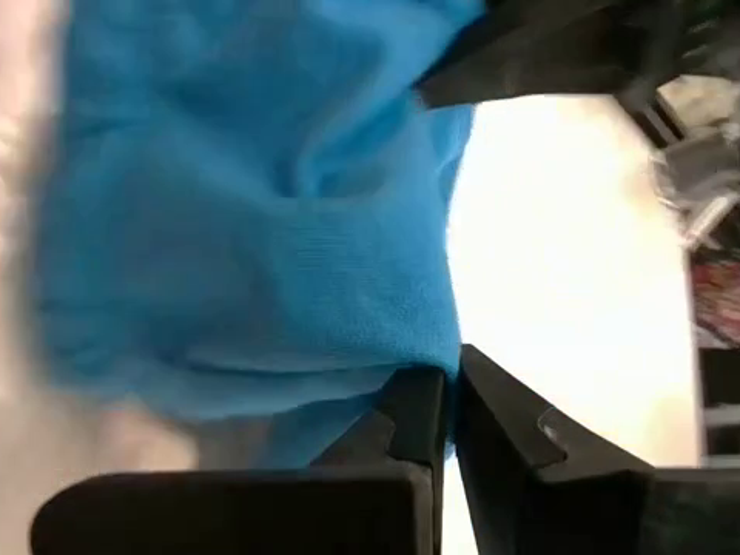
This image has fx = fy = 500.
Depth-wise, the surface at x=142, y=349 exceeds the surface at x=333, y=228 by 43mm.
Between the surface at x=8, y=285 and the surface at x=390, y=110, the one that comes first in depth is the surface at x=390, y=110.
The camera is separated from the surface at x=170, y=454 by 193mm.
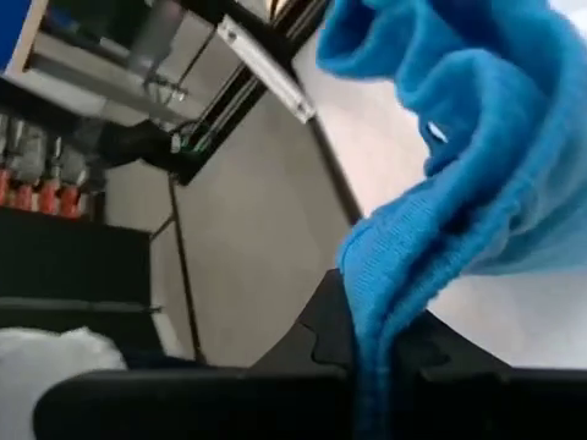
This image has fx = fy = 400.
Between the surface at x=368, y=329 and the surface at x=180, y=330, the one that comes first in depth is the surface at x=368, y=329.
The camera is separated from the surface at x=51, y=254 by 2300mm.
